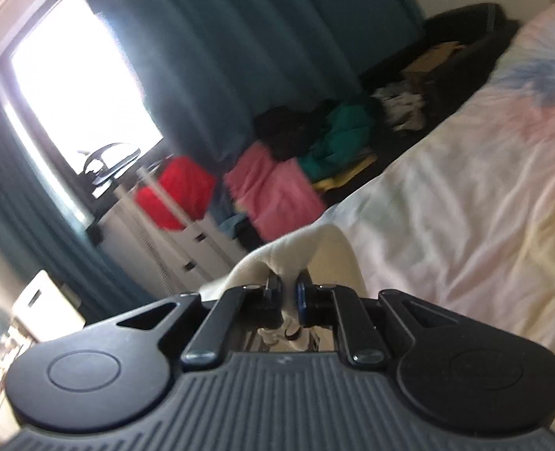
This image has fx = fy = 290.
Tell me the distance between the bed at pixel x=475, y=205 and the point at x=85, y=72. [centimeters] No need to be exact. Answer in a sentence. The distance separating the bed at pixel x=475, y=205 and the point at x=85, y=72 is roughly 190cm.
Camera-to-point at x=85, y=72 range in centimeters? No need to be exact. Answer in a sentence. The distance between the lens and the point at x=85, y=72 is 126cm.
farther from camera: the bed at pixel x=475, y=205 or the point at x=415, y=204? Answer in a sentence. Seen from the camera, of the bed at pixel x=475, y=205 and the point at x=415, y=204 the further one is the point at x=415, y=204.
